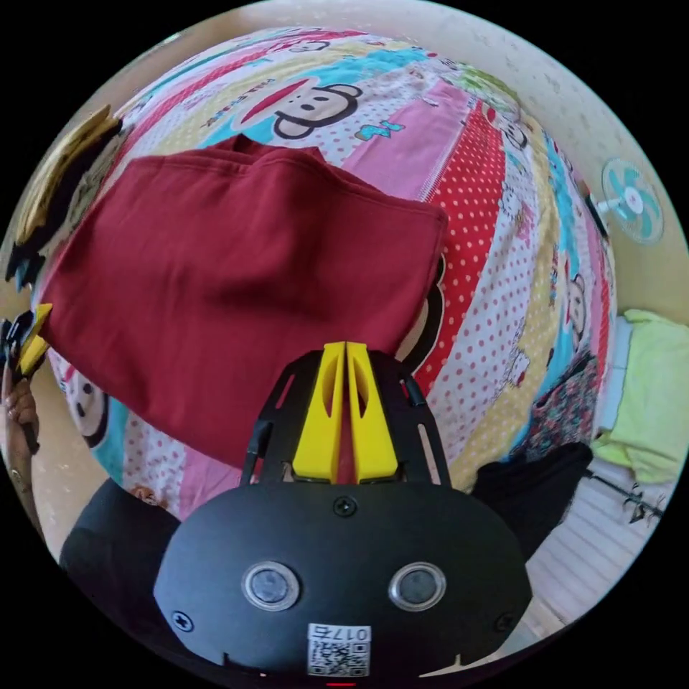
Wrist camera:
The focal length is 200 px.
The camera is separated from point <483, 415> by 18 centimetres.
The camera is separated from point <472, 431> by 18 centimetres.
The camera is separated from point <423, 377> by 16 centimetres.
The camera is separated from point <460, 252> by 16 centimetres.
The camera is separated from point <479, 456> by 18 centimetres.
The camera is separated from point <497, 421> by 18 centimetres.
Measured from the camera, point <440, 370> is 17 centimetres away.
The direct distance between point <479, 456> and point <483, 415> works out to 5 centimetres.
